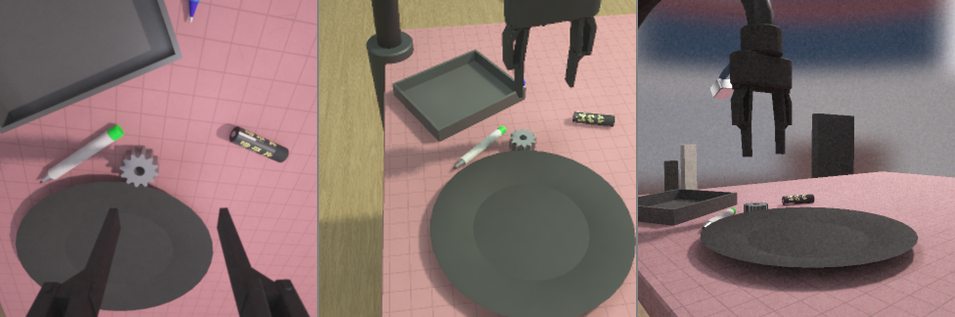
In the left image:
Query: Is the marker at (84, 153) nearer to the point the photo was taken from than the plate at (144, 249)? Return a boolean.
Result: true
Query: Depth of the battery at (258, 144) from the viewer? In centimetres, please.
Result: 21.9 cm.
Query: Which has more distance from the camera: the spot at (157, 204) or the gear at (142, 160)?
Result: The spot at (157, 204).
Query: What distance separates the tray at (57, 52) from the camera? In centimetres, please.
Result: The depth is 19.6 cm.
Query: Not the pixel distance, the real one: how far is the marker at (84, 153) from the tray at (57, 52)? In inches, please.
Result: Roughly 3.7 in in a straight line.
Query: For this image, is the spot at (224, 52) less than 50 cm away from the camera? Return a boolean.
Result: true
